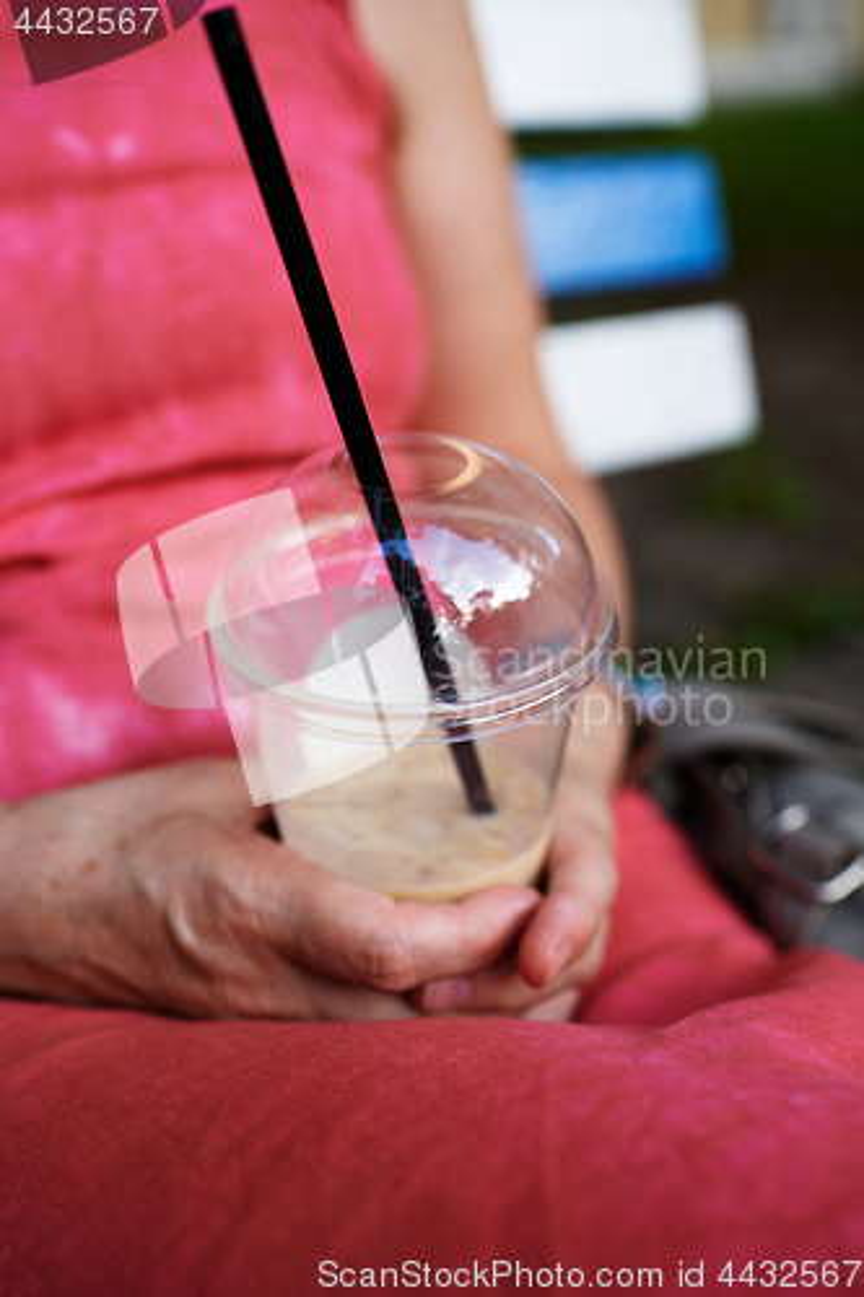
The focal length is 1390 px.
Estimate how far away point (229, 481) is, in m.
0.451
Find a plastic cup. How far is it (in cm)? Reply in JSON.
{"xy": [369, 667], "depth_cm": 32.9}
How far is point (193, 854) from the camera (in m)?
0.356
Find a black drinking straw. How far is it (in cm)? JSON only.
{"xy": [336, 372], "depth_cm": 31.2}
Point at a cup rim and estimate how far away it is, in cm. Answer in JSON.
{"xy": [406, 714], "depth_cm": 32.8}
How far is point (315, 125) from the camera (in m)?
0.478
